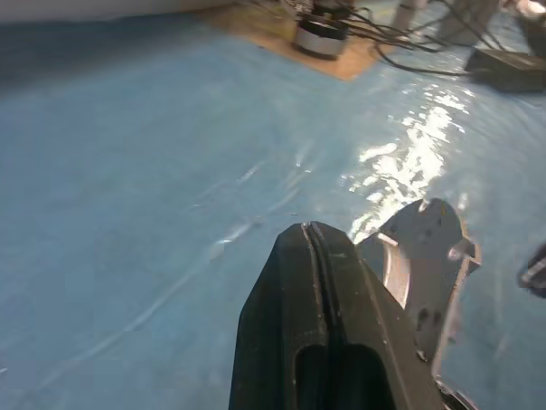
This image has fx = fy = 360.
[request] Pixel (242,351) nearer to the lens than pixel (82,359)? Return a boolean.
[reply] true
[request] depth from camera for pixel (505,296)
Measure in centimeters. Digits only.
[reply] 24.6
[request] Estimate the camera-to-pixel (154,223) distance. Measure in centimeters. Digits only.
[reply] 23.0
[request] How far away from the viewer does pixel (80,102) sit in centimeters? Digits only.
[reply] 32.7
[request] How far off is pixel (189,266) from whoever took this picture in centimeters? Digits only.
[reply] 20.9
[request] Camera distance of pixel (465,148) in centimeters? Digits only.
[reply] 41.9
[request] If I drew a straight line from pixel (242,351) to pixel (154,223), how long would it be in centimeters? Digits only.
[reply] 18.0
